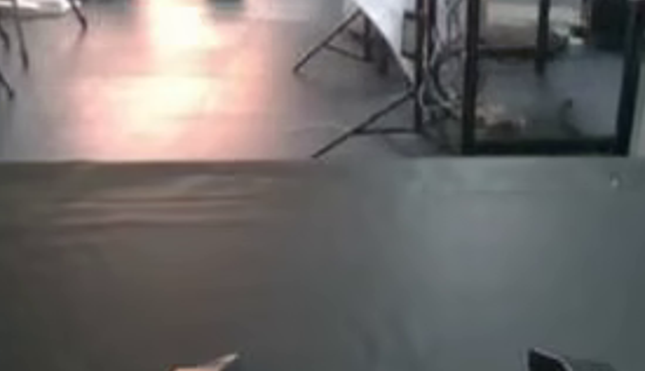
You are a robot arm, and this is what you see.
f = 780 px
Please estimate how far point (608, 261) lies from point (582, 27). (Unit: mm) 3507
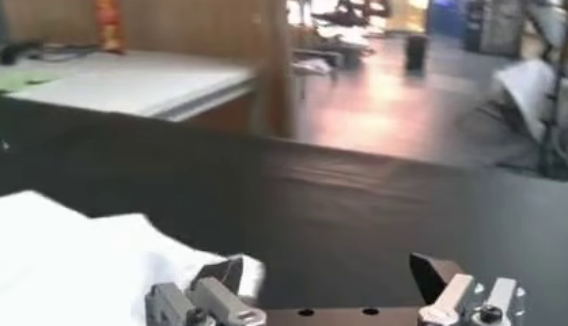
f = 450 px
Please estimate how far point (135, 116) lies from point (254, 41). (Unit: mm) 799
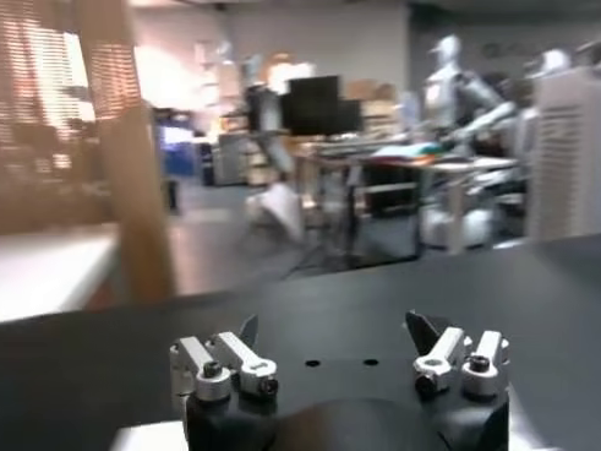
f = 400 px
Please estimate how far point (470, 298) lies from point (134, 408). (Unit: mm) 427
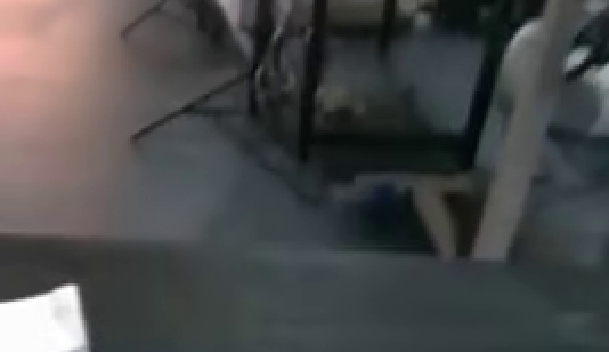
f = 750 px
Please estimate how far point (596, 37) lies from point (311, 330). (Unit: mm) 1573
